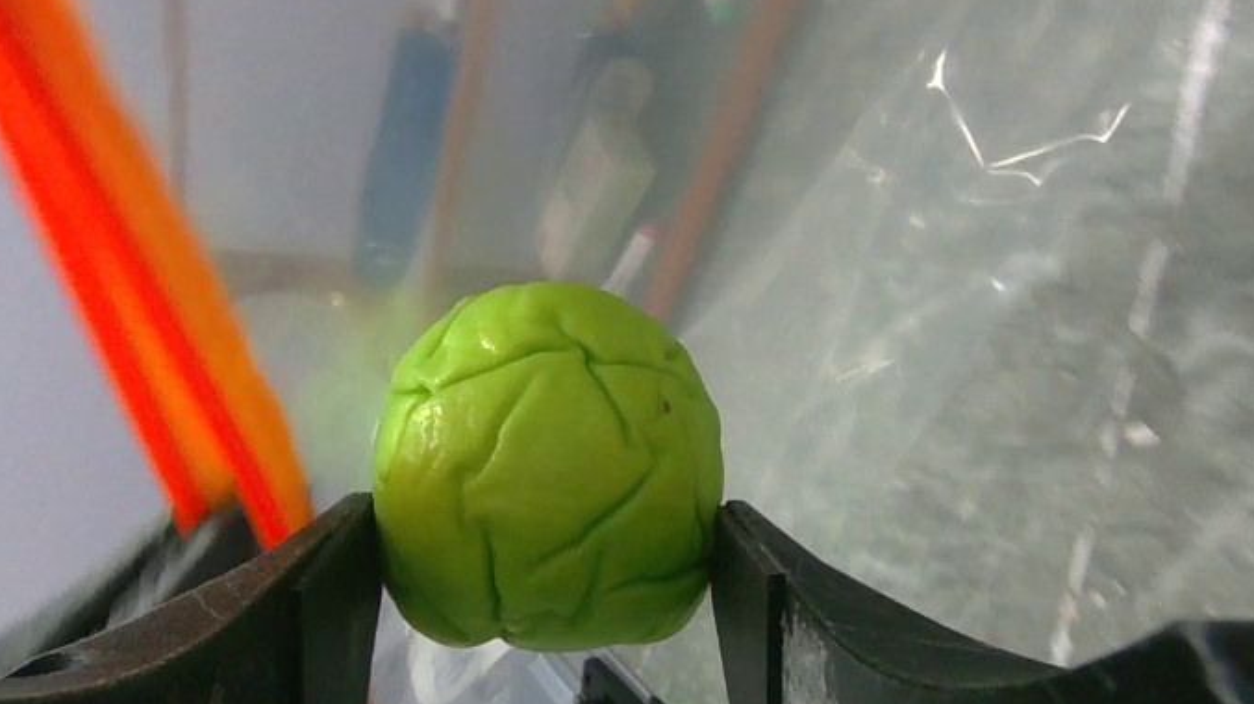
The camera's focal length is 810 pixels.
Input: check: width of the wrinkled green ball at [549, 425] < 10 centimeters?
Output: yes
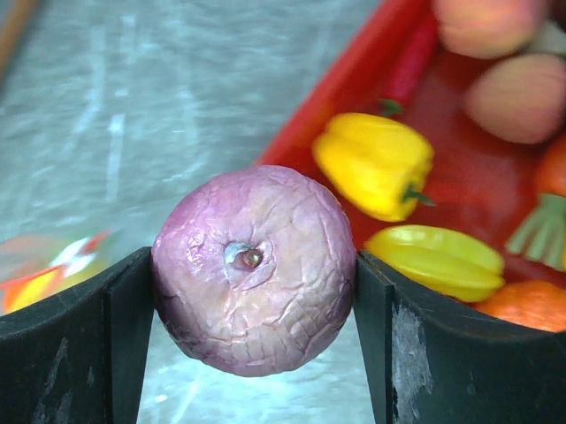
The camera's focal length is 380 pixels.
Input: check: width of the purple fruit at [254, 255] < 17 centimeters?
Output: yes
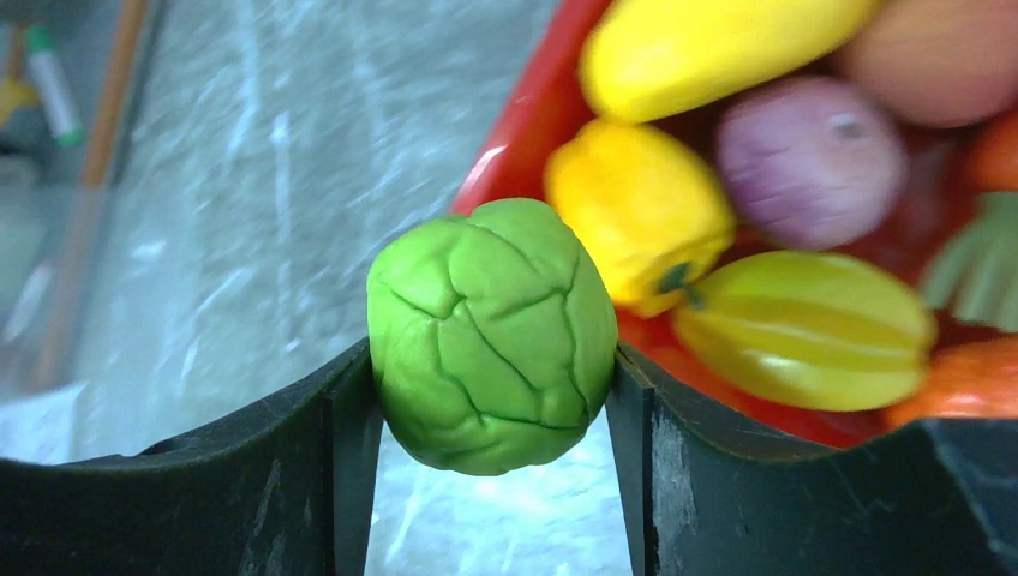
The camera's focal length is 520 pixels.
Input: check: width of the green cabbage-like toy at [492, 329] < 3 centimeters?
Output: no
